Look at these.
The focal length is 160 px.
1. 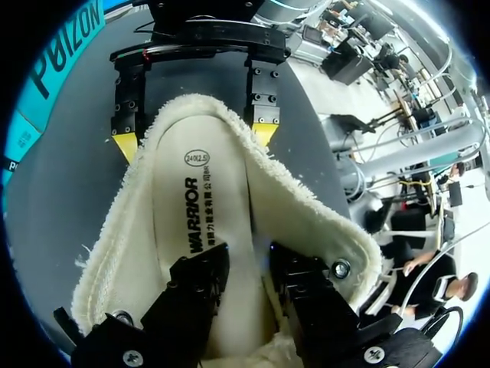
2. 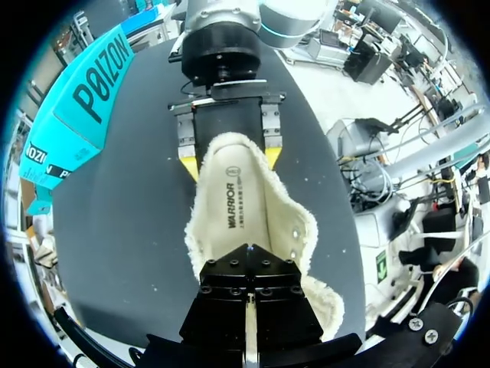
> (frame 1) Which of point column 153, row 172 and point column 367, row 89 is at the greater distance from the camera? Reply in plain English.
Of point column 153, row 172 and point column 367, row 89, the one sitting further away is point column 367, row 89.
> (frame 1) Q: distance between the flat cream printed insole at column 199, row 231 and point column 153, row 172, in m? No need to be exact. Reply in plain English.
The Euclidean distance from the flat cream printed insole at column 199, row 231 to point column 153, row 172 measures 0.05 m.
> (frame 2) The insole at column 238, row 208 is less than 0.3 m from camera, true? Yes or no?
yes
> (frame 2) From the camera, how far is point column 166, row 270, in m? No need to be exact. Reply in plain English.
Point column 166, row 270 sits 0.18 m from the camera.
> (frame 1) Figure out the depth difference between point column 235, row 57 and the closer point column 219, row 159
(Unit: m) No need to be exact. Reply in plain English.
The front-to-back separation from point column 219, row 159 back to point column 235, row 57 is 0.06 m.
